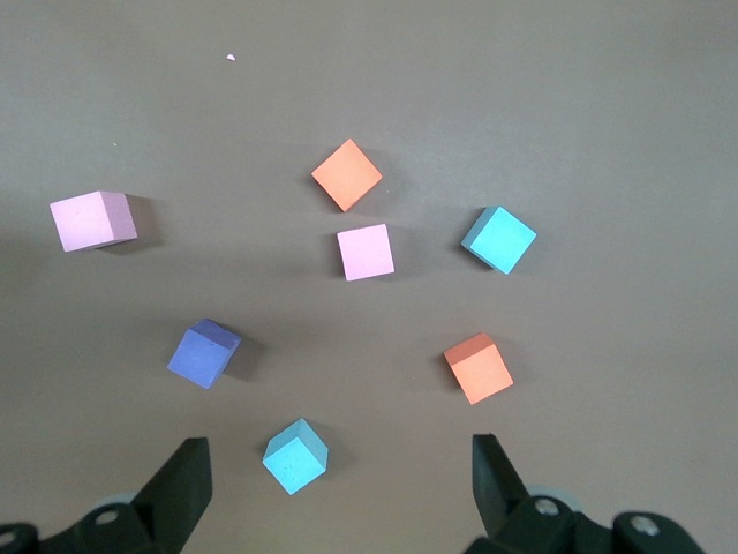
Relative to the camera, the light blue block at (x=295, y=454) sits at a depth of 57.5 centimeters.
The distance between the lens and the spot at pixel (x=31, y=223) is 58.4 centimeters.
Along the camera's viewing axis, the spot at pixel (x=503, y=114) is 57.1 centimeters out.
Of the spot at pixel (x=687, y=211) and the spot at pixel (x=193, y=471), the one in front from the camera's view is the spot at pixel (x=193, y=471).
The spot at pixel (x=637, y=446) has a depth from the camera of 64.3 centimeters.
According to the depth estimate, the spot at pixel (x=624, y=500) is 65.6 centimeters from the camera.
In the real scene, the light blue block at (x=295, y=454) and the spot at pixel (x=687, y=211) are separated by 61.0 centimeters, point to point.
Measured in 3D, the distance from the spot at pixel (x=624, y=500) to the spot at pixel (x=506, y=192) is 49.0 centimeters.
